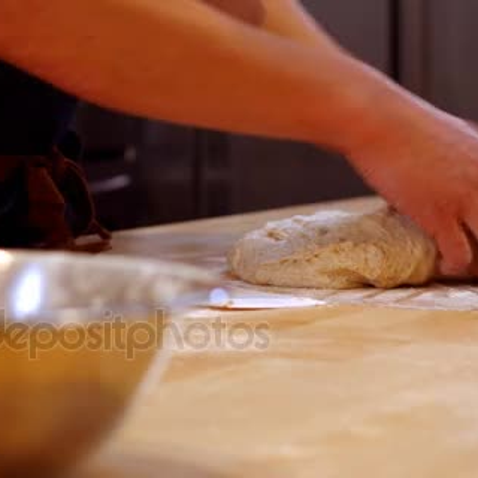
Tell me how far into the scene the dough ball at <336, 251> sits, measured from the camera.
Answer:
about 161 cm
